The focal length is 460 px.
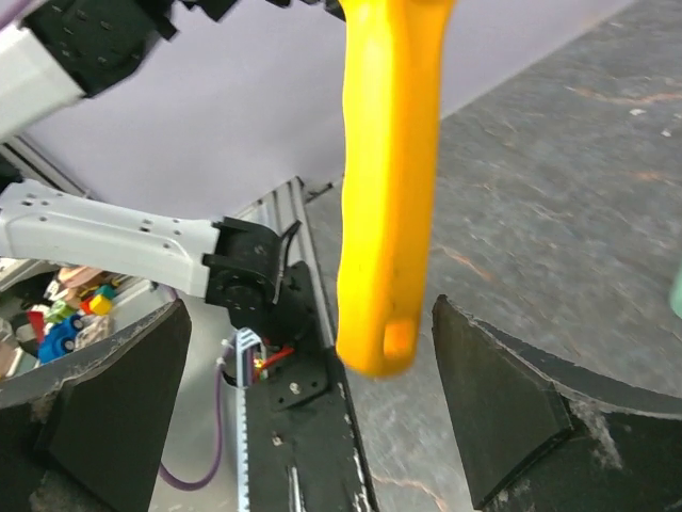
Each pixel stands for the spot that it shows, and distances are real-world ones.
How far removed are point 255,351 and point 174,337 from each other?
428mm

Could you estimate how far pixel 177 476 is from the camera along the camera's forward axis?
1.569ft

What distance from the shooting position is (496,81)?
2.134 feet

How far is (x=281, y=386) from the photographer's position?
0.477 metres

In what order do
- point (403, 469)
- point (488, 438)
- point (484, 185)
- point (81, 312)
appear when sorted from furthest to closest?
point (81, 312)
point (484, 185)
point (403, 469)
point (488, 438)

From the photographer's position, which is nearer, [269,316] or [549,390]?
[549,390]

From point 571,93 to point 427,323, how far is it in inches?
13.22

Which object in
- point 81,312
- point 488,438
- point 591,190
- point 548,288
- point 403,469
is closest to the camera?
point 488,438

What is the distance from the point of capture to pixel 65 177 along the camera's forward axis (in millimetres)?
673

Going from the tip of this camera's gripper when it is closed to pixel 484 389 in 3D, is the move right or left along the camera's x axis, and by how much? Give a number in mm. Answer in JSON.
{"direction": "right", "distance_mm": 43}

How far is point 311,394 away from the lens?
1.486ft

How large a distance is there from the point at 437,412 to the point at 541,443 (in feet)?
1.073

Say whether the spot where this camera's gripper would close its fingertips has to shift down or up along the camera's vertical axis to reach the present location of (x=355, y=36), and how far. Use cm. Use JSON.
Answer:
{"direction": "up", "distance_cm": 7.2}

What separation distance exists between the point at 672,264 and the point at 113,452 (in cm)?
41.6

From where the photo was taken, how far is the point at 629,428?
5.9 centimetres

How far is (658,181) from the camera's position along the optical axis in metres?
0.425

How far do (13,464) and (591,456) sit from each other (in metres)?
0.080

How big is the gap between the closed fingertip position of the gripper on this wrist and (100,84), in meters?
0.238

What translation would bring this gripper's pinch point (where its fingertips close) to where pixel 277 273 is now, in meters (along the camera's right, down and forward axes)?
(-0.053, 0.000, 0.303)

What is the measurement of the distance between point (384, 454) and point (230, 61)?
531 mm

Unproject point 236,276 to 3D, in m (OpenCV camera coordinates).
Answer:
(-0.097, 0.019, 0.418)

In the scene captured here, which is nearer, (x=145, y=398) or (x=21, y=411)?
(x=21, y=411)

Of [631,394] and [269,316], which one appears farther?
[269,316]

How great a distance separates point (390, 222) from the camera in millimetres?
124

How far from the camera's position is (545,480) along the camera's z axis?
7.9cm

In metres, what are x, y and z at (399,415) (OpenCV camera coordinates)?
(0.050, 0.139, 0.404)

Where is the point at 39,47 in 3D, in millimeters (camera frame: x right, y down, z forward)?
(-186, -129, 272)
